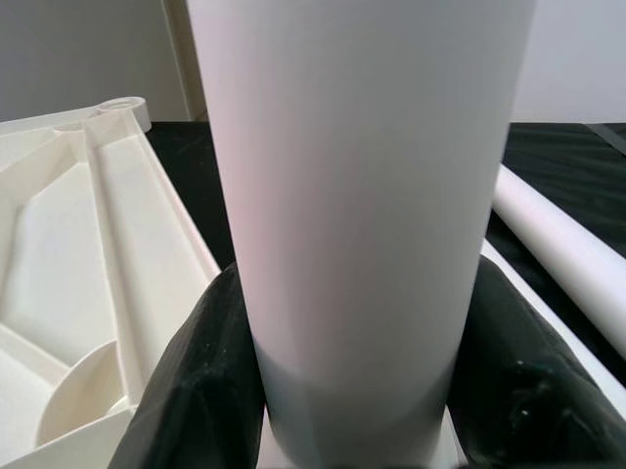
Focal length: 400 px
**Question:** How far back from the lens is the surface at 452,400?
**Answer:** 68 millimetres.

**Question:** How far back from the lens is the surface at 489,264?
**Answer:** 72 millimetres.

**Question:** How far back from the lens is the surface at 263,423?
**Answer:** 73 millimetres.

